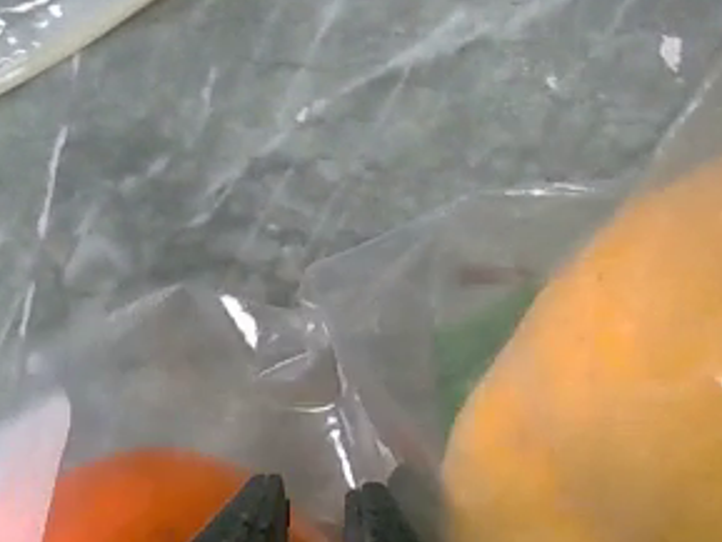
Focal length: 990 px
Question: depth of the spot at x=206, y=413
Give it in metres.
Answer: Estimated at 0.22 metres.

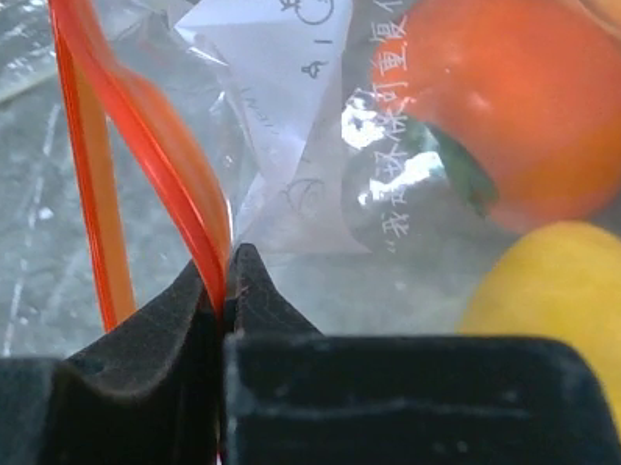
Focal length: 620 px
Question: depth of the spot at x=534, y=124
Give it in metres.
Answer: Estimated at 0.19 metres.

